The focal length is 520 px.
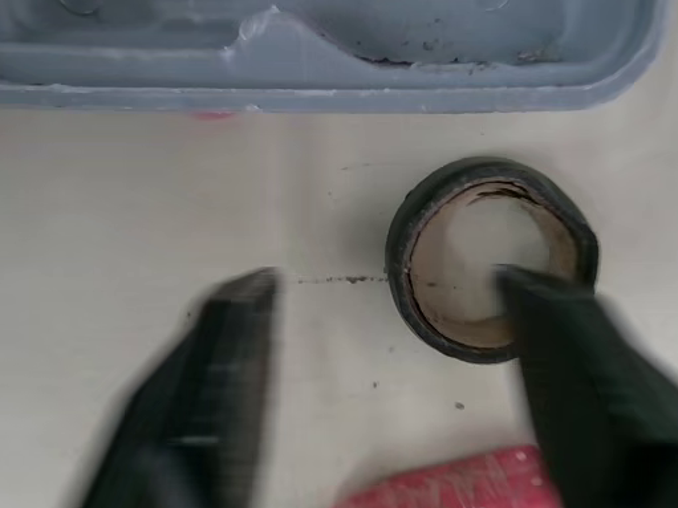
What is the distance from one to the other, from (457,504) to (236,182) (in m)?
0.09

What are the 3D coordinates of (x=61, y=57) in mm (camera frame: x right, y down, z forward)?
(-46, -33, 86)

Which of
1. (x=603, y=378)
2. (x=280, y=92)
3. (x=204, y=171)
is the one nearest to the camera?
(x=603, y=378)

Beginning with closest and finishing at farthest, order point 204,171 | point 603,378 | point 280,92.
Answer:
1. point 603,378
2. point 280,92
3. point 204,171

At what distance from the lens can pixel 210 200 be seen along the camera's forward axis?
113mm

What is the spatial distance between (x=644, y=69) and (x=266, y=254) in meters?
0.08

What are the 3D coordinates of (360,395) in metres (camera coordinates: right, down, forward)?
(0.005, 0.034, 0.125)

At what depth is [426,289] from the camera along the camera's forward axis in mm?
119

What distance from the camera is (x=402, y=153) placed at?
0.11 meters

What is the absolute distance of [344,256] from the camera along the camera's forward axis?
117 millimetres

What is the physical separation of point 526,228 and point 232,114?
7.0 centimetres

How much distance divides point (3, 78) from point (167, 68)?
0.089 ft

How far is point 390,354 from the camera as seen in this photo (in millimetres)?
122

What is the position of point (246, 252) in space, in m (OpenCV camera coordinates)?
(-0.021, 0.000, 0.116)

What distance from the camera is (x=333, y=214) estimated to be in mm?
115

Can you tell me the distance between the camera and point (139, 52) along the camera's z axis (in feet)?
0.29

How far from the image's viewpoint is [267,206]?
4.49 inches

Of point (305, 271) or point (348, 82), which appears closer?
point (348, 82)

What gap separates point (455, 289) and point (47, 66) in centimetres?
9.3

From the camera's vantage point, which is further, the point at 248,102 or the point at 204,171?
the point at 204,171

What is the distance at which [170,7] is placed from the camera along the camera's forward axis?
0.330ft

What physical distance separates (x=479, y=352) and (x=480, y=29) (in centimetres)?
6.9

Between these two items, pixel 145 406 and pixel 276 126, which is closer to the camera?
pixel 145 406
